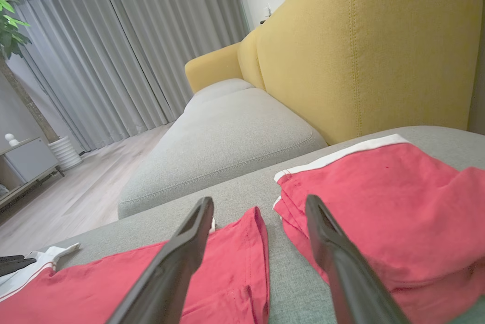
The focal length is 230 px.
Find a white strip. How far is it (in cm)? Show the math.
Pixel: (394, 139)
Opposite edges: (275, 174), (402, 137)
Apparent size = √((402 − 275)² + (174 − 137)²) = 132 px
Real size ≈ 14.2 cm
Depth = focal length × real size / apparent size = 230 × 14.2 / 132 = 24.7 cm
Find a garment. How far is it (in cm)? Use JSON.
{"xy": [447, 228], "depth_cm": 13.6}
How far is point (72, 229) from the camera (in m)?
1.29
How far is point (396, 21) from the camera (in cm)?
39.9
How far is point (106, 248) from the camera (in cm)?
29.4
